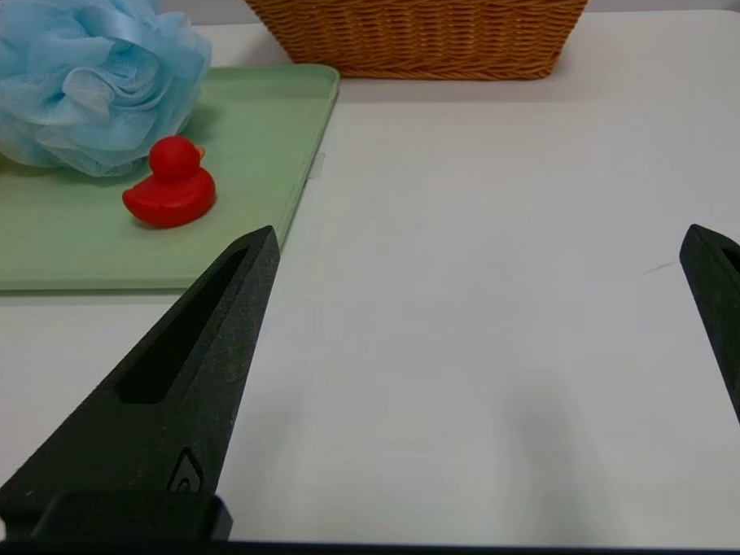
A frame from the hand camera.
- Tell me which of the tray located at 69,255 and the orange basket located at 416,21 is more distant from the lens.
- the orange basket
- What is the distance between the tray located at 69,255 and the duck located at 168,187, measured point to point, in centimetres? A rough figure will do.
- 7 centimetres
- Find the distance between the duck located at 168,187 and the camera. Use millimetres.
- 297 millimetres
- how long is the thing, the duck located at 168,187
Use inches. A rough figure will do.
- 2 inches
